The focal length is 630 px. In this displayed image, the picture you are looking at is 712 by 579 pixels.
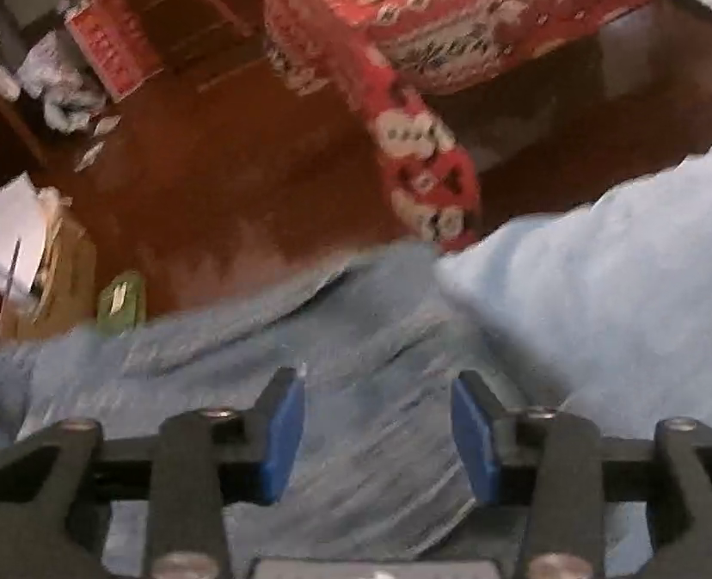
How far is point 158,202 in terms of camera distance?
6.100ft

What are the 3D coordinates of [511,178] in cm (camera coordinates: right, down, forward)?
(35.0, -24.7, 139.4)

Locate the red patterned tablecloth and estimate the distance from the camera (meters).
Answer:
(572, 8), 0.997 meters

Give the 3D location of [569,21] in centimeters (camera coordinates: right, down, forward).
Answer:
(38.1, -47.0, 101.7)

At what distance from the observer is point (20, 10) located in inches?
82.52

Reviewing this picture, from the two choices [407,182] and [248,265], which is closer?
[407,182]

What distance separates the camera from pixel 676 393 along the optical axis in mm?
333

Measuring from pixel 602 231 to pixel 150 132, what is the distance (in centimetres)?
199.8

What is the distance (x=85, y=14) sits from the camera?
212.6 cm

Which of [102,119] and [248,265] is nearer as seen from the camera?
[248,265]

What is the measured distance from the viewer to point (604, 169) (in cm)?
131.7

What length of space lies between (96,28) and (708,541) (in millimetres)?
2569

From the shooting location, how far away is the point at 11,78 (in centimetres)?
217.6

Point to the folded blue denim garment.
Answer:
[199,368]

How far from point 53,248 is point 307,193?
0.669 m

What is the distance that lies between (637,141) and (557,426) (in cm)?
142.7

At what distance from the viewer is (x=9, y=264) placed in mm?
1389

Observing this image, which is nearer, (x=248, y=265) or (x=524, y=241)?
(x=524, y=241)

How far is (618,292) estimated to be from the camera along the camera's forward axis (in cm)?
40.5
